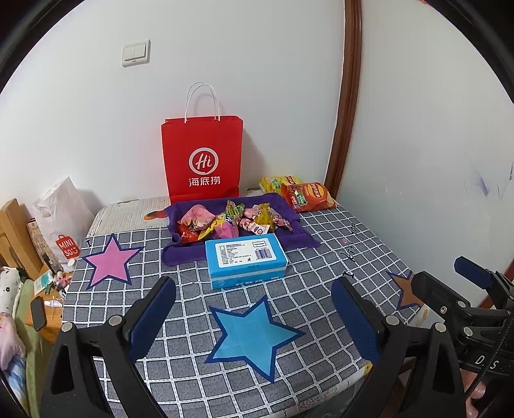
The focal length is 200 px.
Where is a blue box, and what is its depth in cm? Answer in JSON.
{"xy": [243, 260], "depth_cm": 37.6}
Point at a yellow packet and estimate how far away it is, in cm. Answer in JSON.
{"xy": [270, 185], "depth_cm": 68.9}
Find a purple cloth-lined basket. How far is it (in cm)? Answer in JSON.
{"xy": [175, 254], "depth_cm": 41.0}
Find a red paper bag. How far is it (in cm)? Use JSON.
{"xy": [200, 148], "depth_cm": 50.7}
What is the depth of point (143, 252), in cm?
43.3
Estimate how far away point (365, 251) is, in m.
0.499
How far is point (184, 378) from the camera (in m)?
0.221
